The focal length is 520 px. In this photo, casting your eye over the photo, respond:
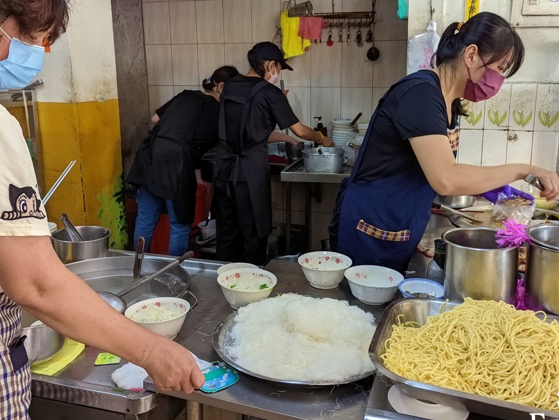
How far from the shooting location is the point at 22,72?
4.37ft

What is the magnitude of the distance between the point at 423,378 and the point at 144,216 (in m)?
3.36

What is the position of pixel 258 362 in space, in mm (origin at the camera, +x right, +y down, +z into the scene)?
(-56, 417, 1441)

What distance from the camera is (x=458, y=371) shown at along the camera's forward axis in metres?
1.24

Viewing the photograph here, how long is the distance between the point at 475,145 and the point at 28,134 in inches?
130

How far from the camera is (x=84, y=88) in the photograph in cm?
414

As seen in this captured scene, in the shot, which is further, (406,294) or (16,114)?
(16,114)

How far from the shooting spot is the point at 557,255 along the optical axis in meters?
1.46

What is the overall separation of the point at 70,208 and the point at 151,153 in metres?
0.85

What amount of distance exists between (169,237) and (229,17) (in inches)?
84.6

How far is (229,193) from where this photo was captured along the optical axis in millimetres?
4031

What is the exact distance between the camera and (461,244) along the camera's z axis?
1.68 metres

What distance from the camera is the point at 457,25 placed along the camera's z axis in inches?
83.3

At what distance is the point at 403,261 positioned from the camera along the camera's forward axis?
2.25 m

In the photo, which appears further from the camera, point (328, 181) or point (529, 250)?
point (328, 181)

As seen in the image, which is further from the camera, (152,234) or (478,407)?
(152,234)

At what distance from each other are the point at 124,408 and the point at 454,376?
0.85 m

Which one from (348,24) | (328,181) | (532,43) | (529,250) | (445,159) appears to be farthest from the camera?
(348,24)

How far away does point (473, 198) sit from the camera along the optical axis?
2.92 meters

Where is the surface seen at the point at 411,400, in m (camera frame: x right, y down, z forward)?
(0.31, 0.44, 1.21)

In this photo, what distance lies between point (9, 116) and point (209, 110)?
316 cm

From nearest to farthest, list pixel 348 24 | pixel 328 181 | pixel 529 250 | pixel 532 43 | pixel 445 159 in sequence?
pixel 529 250
pixel 445 159
pixel 532 43
pixel 328 181
pixel 348 24

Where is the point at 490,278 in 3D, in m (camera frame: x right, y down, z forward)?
(0.64, 0.21, 1.57)
